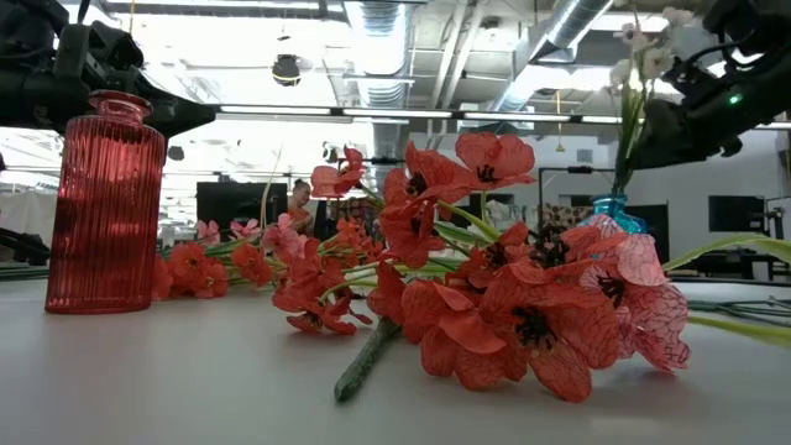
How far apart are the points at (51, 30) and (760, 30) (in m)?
0.707
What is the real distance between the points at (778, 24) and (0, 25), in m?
0.737
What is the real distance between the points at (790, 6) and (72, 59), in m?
0.647
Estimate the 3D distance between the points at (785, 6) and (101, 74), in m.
0.643
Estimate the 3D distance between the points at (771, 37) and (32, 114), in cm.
72.2
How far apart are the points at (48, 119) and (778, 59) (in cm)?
70.6
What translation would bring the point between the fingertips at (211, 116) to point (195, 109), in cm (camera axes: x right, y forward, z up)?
-1.2, -0.9, 0.5
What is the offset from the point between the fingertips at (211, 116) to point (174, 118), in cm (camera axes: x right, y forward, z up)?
-2.8, -2.1, -0.7
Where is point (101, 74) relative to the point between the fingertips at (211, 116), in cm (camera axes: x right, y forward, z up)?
-6.5, -7.0, 1.9
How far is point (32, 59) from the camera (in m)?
0.395
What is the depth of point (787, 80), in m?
0.394
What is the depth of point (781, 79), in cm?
39.6
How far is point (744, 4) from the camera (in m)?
0.406
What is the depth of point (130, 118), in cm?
38.3
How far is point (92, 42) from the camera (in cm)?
32.9
